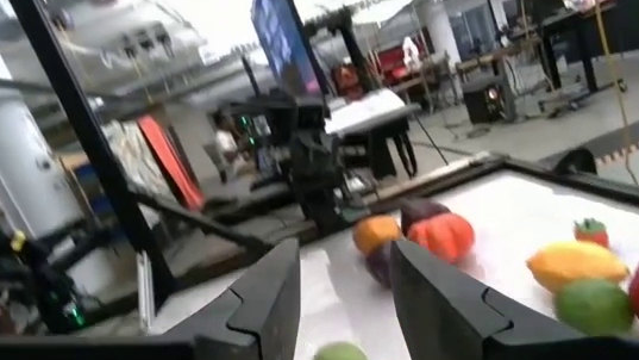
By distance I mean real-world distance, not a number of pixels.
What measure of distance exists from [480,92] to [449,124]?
656 mm

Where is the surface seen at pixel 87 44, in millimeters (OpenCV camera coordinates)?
(-2838, -1649, 4643)

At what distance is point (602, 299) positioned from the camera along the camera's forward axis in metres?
0.30

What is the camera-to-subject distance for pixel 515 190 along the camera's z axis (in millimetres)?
675

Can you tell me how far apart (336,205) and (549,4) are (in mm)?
4928

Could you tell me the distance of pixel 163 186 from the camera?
315.4 cm

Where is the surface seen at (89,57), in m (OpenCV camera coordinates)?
(-2.825, -1.498, 4.669)

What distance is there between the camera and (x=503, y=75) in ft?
16.63

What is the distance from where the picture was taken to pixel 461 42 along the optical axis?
5.44 meters

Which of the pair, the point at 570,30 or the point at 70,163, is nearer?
the point at 70,163

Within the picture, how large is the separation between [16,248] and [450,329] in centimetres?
88.2

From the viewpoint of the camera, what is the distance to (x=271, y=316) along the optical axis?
0.07 meters

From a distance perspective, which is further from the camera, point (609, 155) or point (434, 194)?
point (609, 155)

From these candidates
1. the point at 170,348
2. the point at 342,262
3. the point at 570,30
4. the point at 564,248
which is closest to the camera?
the point at 170,348

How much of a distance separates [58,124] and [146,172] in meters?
1.53

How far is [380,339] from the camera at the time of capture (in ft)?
1.33

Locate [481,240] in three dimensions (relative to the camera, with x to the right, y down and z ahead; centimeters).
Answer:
(22.4, 8.4, 54.1)

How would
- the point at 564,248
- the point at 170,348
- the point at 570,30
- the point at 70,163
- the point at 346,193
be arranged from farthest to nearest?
the point at 570,30, the point at 70,163, the point at 346,193, the point at 564,248, the point at 170,348

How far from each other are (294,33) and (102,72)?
4.62 m

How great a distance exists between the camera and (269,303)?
6.8cm

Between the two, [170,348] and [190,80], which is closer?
[170,348]

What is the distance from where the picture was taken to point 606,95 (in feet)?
14.34

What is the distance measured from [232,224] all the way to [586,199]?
0.95 metres
